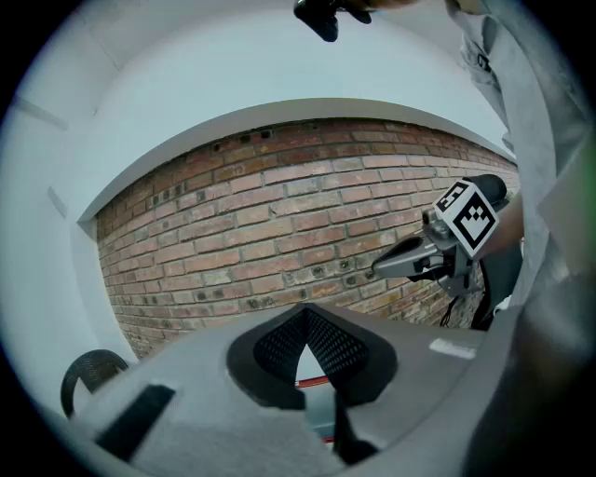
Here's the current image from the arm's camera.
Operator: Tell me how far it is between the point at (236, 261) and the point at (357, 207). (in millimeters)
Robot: 456 millimeters
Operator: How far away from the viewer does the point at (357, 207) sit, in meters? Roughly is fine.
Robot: 0.46 meters
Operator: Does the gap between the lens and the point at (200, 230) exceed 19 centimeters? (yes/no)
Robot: yes
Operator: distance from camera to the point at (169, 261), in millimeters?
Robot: 431 millimeters
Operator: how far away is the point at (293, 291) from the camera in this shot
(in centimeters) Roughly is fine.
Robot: 46 centimeters
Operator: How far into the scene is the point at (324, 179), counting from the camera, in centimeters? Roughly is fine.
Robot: 46 centimeters
